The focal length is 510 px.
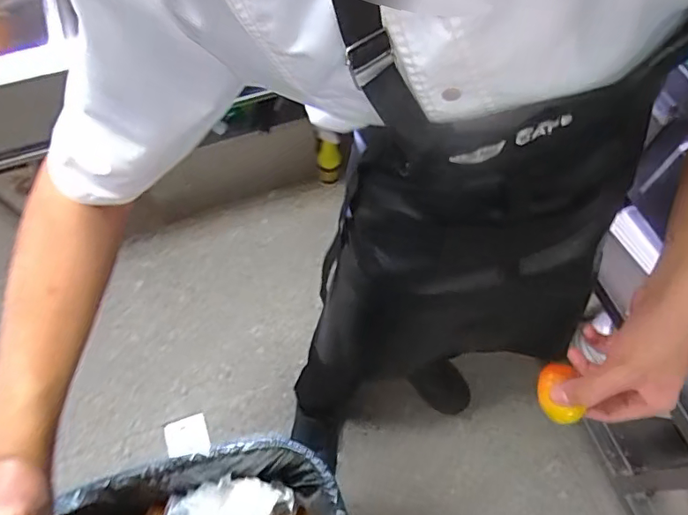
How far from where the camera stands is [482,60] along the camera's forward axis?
0.29m

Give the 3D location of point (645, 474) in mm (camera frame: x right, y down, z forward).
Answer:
(608, 439, 1032)

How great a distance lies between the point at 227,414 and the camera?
132.7 cm

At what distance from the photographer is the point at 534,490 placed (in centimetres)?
128.2

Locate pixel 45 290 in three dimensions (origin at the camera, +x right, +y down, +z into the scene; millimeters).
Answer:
(-257, 28, 439)

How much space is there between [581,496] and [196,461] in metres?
1.05

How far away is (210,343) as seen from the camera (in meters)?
1.43

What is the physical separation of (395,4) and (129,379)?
133.6cm

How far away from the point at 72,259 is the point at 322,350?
0.48 m

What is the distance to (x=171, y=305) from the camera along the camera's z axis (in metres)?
1.47

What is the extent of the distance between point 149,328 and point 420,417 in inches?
30.90

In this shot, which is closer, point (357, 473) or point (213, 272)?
point (357, 473)

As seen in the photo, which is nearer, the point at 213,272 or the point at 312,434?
the point at 312,434

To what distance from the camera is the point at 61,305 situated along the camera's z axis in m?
0.44

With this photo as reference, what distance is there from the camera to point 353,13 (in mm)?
280

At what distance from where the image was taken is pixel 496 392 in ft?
4.49

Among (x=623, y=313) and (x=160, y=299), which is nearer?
(x=623, y=313)

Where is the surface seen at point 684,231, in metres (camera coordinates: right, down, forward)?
(0.271, -0.021, 0.407)

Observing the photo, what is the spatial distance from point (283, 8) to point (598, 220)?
499 mm

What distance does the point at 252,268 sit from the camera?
5.021 ft

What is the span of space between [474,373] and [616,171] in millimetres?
895

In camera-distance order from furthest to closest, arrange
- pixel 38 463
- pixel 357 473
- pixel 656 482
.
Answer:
1. pixel 357 473
2. pixel 656 482
3. pixel 38 463

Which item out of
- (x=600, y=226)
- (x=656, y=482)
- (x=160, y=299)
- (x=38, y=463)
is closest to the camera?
(x=38, y=463)
